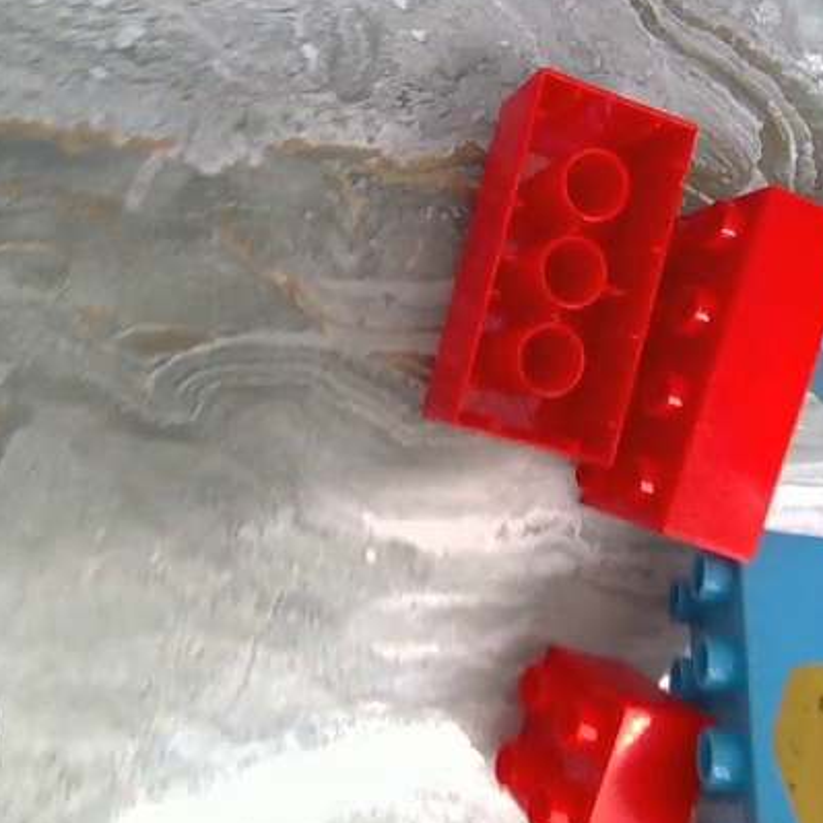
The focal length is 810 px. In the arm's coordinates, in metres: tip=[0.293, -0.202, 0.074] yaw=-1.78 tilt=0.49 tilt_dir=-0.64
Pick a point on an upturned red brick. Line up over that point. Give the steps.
Upturned red brick: at (560, 271)
Spot straight below the gripper: (301, 585)
Offset right in the picture ≈ 0.045 m
Offset up in the picture ≈ 0.060 m
Picture right, in the arm's axes = (cos(yaw), sin(yaw)) = (cos(-1.78), sin(-1.78)) = (-0.208, -0.978)
Picture up, in the arm's axes = (-sin(yaw), cos(yaw)) = (0.978, -0.208)
Move = offset right * picture right + offset up * picture up = 0.045 * (-0.208, -0.978) + 0.060 * (0.978, -0.208) = (0.049, -0.056) m
New position = tip + move = (0.293, -0.202) + (0.049, -0.056) = (0.342, -0.258) m
Length of the move = sqrt(0.049^2 + (-0.056)^2) = 0.074 m
Lined up before moving (within 0.02 m)? 0.074 >= 0.02, so no
